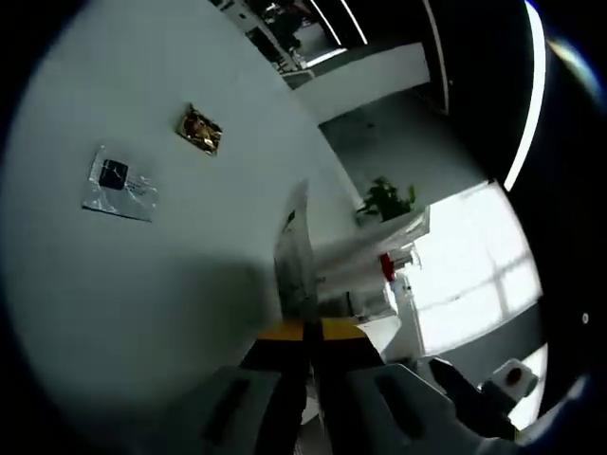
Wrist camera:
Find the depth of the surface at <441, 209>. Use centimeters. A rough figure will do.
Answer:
212 cm
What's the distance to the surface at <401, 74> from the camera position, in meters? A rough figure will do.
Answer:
2.02 m
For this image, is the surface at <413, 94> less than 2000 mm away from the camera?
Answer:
no
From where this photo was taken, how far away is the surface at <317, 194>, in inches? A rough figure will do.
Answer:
21 in
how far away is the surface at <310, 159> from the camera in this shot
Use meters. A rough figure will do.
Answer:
0.61 m
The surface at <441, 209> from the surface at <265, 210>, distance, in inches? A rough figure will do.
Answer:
101 in
